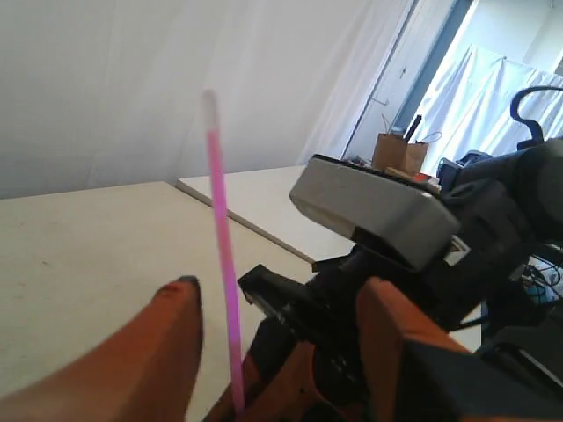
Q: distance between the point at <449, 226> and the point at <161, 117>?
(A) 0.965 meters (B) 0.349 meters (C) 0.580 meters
A
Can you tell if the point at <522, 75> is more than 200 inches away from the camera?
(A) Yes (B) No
B
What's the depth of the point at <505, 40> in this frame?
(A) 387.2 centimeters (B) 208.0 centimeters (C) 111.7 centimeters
A
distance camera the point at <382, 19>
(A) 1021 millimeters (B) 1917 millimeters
B
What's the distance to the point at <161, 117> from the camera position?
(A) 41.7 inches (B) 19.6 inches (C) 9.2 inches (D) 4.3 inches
A
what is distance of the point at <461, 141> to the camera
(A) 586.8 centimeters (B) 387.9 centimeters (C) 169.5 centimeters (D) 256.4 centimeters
B
